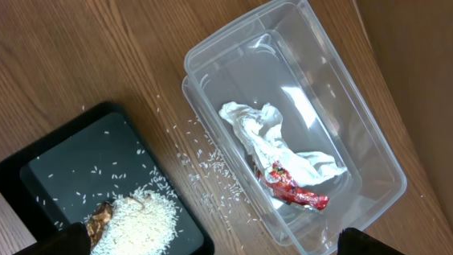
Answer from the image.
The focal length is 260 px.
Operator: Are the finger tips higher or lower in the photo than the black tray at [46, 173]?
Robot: Lower.
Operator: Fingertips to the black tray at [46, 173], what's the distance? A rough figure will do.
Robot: 14 in.
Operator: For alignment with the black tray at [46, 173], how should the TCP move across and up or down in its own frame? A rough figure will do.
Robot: 10 in to the left; 5 in down.
